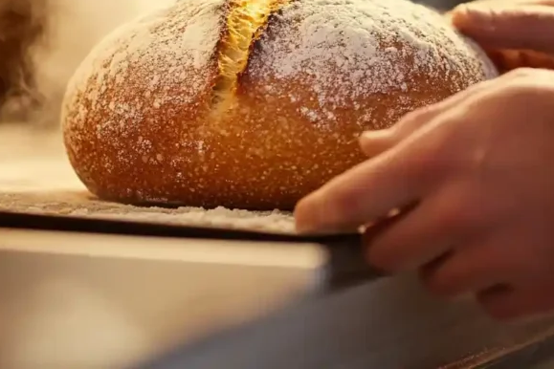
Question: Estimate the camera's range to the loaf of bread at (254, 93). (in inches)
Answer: The camera is 30.8 in from the loaf of bread at (254, 93).

